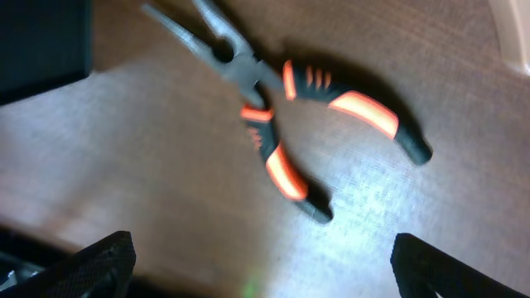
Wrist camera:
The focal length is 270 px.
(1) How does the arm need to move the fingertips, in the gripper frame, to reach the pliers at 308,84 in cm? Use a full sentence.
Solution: From the current fingertip position, the pliers at 308,84 is reached by moving 2.2 centimeters right, 4.5 centimeters up and 6.1 centimeters forward.
